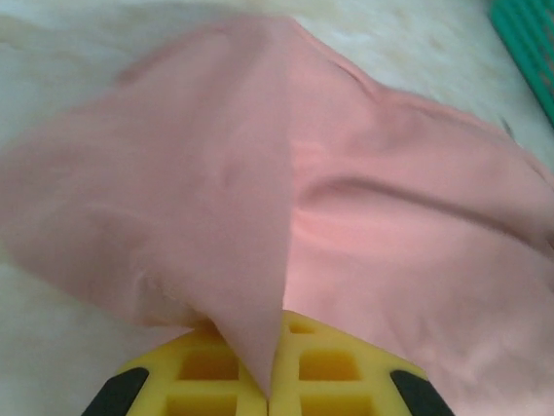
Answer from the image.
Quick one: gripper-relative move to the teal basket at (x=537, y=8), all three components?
right 25 centimeters; up 7 centimeters; forward 33 centimeters

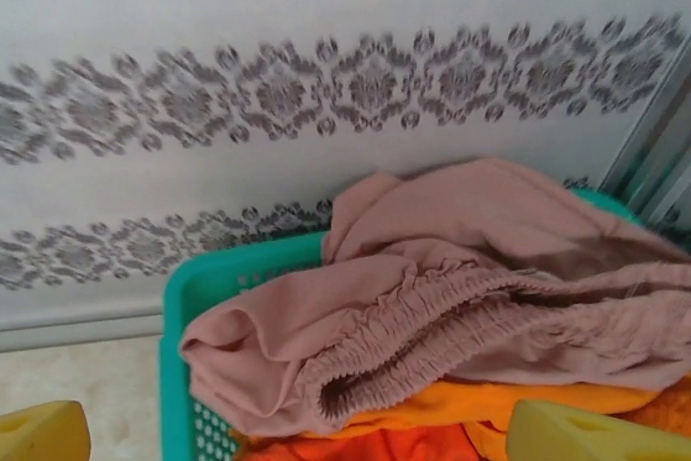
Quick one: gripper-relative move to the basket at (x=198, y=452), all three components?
left 6 centimeters; down 15 centimeters; forward 13 centimeters

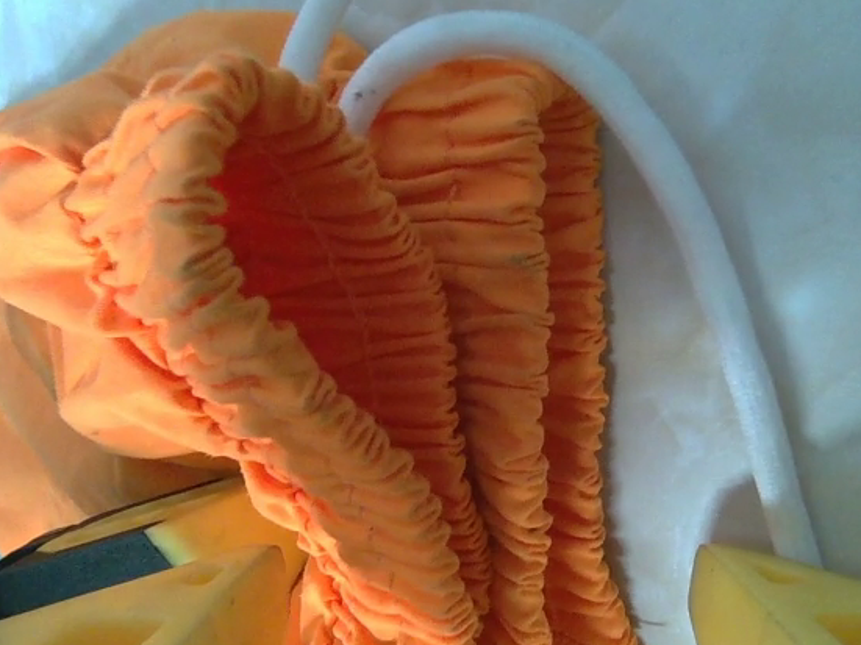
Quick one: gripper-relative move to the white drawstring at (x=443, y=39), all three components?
left 1 centimeter; up 7 centimeters; forward 2 centimeters

